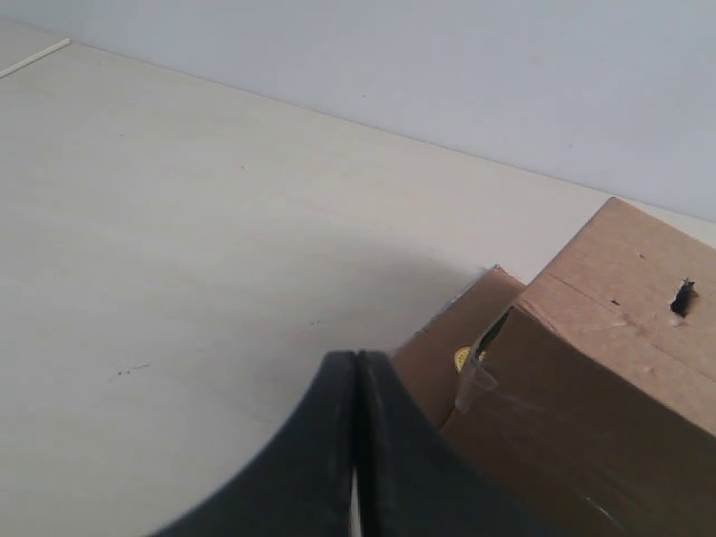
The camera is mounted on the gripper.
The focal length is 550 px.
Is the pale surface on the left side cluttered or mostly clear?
Mostly clear
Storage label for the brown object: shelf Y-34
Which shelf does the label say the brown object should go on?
Shelf Y-34
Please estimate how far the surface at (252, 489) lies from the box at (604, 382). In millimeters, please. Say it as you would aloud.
Two hundred twenty-five millimetres.
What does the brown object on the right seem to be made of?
It seems to be made of cardboard.
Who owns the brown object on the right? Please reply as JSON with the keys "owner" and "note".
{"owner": null, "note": "The photo can't show who owns it."}
